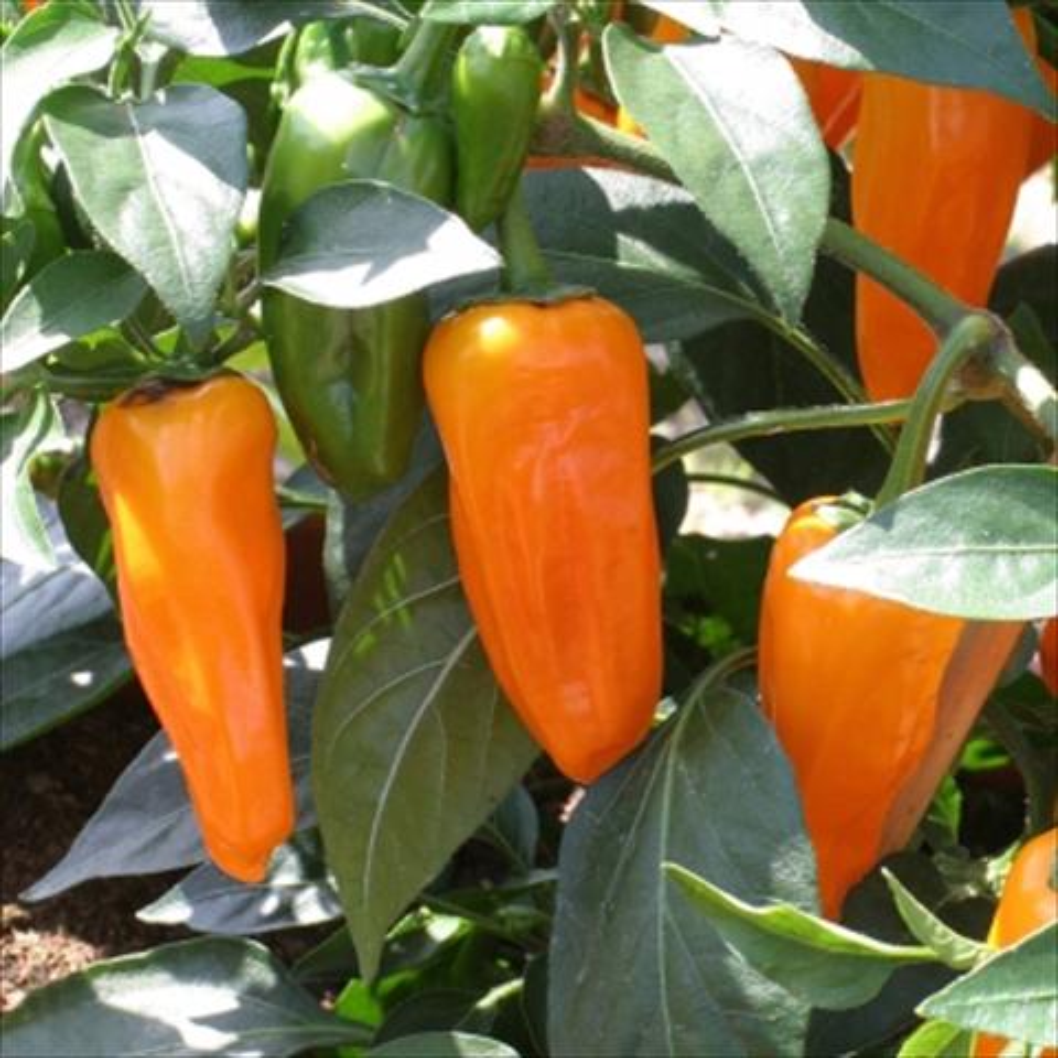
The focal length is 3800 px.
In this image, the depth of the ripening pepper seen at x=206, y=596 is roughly 28.3 inches.
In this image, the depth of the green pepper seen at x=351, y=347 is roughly 28.1 inches.
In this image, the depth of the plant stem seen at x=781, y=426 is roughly 29.7 inches.
